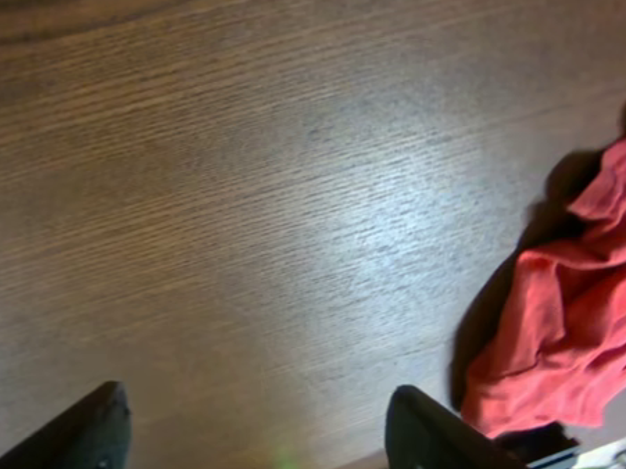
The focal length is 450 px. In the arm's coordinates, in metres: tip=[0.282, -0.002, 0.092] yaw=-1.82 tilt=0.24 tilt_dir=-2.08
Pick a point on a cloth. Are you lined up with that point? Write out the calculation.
Cloth: at (604, 307)
Spot straight below the gripper: (199, 211)
Error right in the picture ~ 0.195 m
Error up in the picture ~ -0.057 m
Picture right, in the arm's axes = (cos(yaw), sin(yaw)) = (cos(-1.82), sin(-1.82)) = (-0.247, -0.969)
Picture up, in the arm's axes = (-sin(yaw), cos(yaw)) = (0.969, -0.247)
Move = error right * picture right + error up * picture up = 0.195 * (-0.247, -0.969) + (-0.057) * (0.969, -0.247) = (-0.103, -0.175) m
Target = tip + move = (0.282, -0.002) + (-0.103, -0.175) = (0.179, -0.177) m
Distance to move = sqrt((-0.103)**2 + (-0.175)**2) = 0.203 m
Lined up (within 0.02 m)? 0.203 >= 0.02, so no
